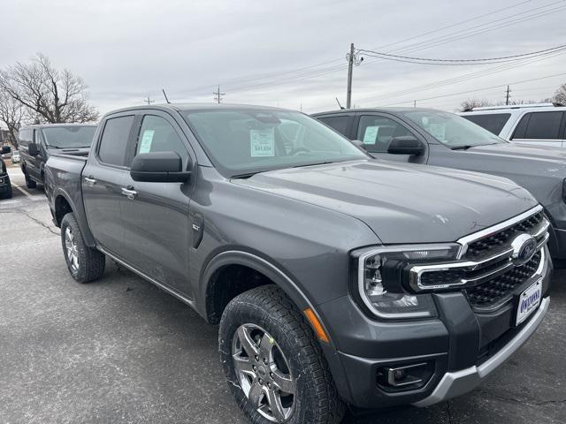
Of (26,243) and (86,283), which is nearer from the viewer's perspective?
(86,283)

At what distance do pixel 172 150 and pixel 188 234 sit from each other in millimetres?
734

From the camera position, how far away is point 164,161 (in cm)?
251

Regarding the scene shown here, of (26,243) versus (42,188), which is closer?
(26,243)

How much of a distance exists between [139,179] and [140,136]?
1.04 m

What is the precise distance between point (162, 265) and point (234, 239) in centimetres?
99

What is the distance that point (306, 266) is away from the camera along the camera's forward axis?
1864 mm

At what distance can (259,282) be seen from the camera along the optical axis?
2537 mm

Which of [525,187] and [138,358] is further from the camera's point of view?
[525,187]

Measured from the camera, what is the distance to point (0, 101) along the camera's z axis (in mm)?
52250

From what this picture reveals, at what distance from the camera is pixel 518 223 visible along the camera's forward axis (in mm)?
2115

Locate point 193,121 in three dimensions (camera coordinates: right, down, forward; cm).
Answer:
(-61, -62, 295)

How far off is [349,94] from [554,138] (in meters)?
21.3

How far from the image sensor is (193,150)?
9.04 ft

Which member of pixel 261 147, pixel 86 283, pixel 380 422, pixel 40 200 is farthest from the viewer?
pixel 40 200

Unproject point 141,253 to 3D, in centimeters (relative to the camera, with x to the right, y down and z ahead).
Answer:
(-105, 31, 324)

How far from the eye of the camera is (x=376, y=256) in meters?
1.74

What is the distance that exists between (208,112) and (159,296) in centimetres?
200

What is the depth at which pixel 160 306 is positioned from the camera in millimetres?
3990

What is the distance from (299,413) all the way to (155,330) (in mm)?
1891

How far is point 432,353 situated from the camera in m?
1.70

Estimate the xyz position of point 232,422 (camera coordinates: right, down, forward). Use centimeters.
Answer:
(-28, 116, 240)

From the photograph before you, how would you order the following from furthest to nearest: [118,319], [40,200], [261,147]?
1. [40,200]
2. [118,319]
3. [261,147]
